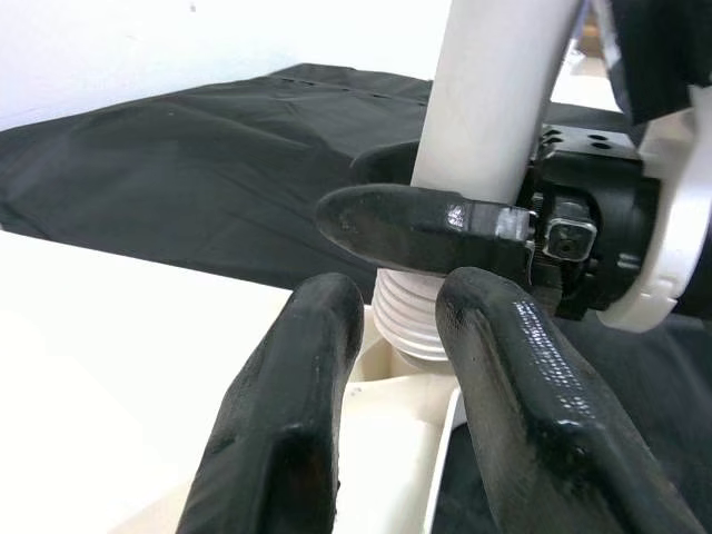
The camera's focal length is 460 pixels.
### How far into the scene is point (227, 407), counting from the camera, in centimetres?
6.3

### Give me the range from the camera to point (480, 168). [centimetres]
13.6

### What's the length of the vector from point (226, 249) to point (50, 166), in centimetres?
21.5

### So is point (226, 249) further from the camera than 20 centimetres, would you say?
Yes.

